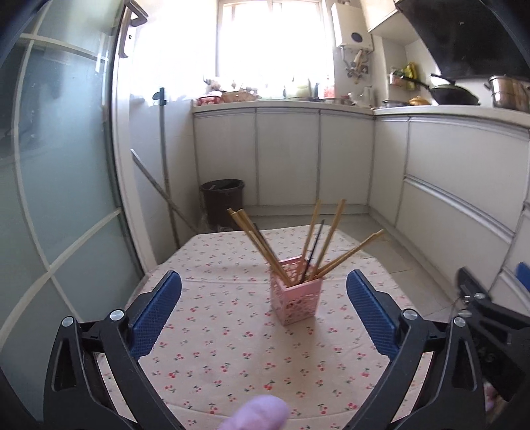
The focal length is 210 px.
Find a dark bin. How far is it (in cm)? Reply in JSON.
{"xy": [221, 194], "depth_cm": 106.4}
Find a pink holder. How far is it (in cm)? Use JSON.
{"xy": [295, 303], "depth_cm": 31.8}
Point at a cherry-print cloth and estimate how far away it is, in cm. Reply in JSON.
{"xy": [223, 350], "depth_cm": 28.6}
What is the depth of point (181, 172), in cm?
103.8
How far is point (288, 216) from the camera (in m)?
1.439
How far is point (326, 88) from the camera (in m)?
1.570
